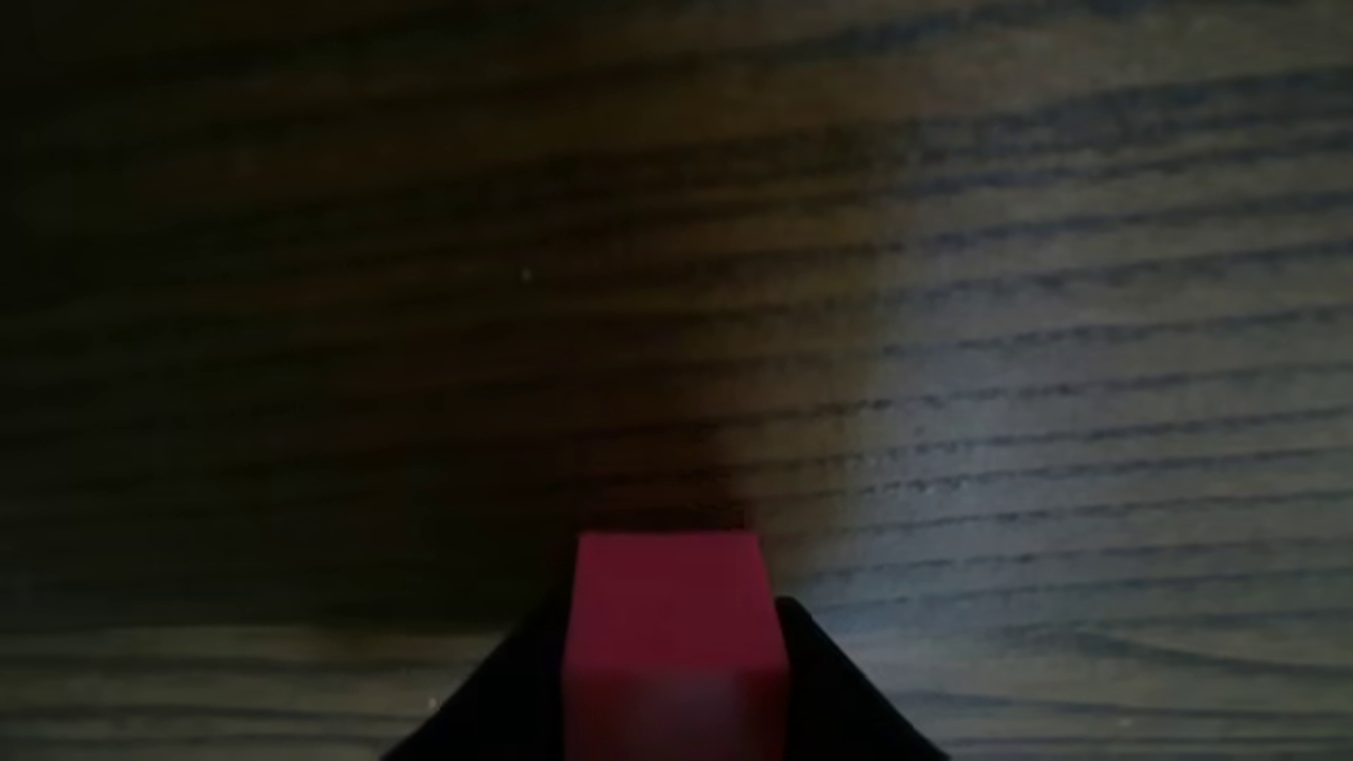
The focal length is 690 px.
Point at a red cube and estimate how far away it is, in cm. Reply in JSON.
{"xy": [673, 656], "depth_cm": 7.7}
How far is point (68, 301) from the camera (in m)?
0.085
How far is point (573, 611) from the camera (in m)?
0.084
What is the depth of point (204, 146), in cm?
8.0
